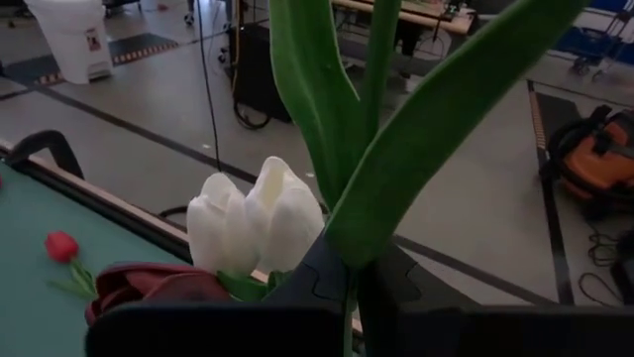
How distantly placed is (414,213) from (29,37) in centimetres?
384.1

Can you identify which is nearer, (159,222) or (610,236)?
(159,222)

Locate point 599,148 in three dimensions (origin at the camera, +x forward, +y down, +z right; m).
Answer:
(2.006, -0.204, 1.759)

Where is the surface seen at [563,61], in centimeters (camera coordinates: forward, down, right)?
(479.6, -178.3, 365.5)

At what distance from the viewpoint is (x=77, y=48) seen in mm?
2427

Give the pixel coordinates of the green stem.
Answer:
(359, 260)

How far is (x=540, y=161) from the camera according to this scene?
2.620m

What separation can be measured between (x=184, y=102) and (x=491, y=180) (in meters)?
2.398

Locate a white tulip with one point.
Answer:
(253,223)

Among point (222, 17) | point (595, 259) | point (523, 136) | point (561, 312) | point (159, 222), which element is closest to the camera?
point (561, 312)

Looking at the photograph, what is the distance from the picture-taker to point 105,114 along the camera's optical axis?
227.2cm

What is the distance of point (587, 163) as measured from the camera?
82.03 inches

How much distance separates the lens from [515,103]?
11.394 feet

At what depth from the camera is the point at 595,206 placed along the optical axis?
2112 mm

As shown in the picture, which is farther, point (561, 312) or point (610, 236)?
point (610, 236)

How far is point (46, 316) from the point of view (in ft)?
1.272

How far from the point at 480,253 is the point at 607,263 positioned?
2.559 feet

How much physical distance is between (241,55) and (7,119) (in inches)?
61.38

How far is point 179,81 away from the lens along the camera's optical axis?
9.169ft
